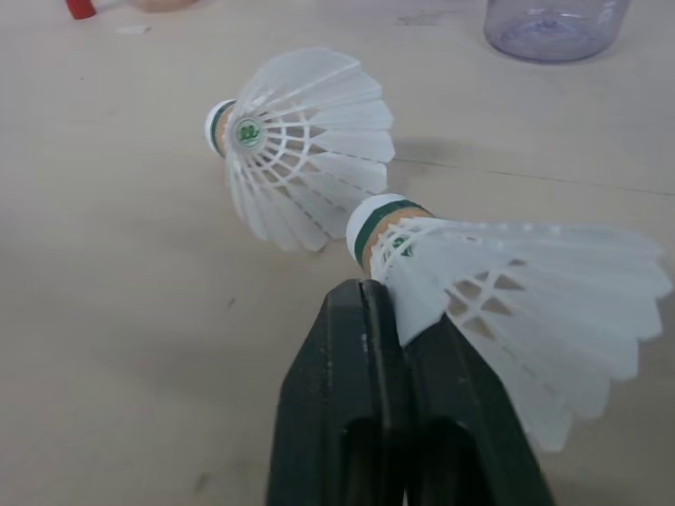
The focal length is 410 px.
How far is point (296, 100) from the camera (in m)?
0.153
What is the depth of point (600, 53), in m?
0.234
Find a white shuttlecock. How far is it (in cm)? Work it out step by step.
Position in the image: (303, 141)
Opposite edges: (228, 181), (390, 115)
Span in pixels = √((390 − 228)² + (181 − 115)²) = 175 px
Actual span ≈ 6.7 cm
Depth = focal length × actual span ÷ span in pixels = 410 × 6.7 ÷ 175 = 15.7 cm
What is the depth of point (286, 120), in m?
0.155
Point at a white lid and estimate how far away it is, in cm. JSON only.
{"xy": [373, 202], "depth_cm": 13.0}
